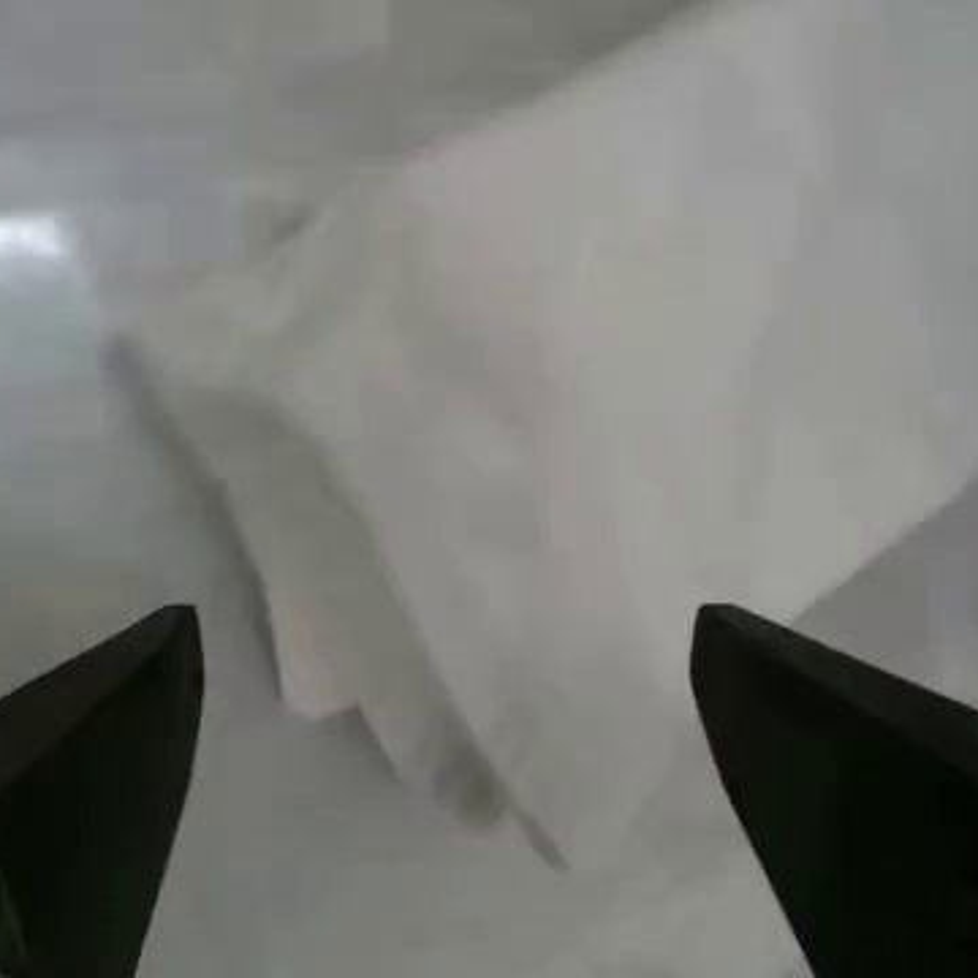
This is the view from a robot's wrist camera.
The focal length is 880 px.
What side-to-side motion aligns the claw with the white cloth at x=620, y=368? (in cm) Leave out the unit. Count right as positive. 5.0
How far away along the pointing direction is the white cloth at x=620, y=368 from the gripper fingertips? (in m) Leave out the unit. 0.111
